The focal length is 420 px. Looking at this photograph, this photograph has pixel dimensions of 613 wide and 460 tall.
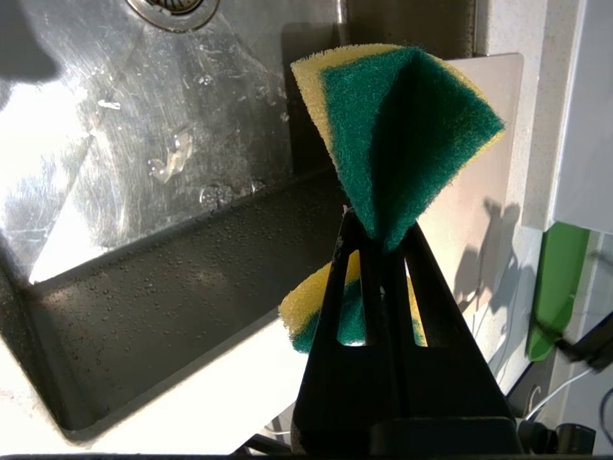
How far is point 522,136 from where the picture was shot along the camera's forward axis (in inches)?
21.23

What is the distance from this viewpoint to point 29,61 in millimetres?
367

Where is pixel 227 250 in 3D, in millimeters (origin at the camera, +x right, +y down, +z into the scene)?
(-81, 22, 446)

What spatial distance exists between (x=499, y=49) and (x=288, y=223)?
304 mm

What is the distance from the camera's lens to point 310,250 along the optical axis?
1.439 ft

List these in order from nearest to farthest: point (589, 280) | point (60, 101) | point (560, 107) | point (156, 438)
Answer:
point (156, 438)
point (60, 101)
point (560, 107)
point (589, 280)

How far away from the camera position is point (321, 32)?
53.7 centimetres

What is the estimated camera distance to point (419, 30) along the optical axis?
0.492 meters

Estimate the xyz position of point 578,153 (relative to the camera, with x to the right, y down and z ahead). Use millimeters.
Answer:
(380, -108, 549)

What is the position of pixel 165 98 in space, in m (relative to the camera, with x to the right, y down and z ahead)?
(-0.143, -0.134, 0.440)

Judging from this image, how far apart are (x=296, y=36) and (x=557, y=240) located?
24.41 inches

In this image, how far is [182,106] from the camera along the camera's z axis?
1.487 ft

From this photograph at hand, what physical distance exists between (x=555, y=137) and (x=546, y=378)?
77.7cm

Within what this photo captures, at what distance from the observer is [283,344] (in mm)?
360

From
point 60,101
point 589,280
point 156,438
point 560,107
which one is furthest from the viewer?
point 589,280

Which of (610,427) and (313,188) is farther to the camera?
(610,427)

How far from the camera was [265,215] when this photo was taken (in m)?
0.503

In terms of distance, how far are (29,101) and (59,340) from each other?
20.1 centimetres

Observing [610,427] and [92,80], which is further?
[610,427]

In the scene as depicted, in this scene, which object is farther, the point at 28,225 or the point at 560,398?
the point at 560,398

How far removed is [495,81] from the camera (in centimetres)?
44.4

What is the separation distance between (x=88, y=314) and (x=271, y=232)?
0.192 m

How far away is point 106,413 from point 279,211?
11.21 inches
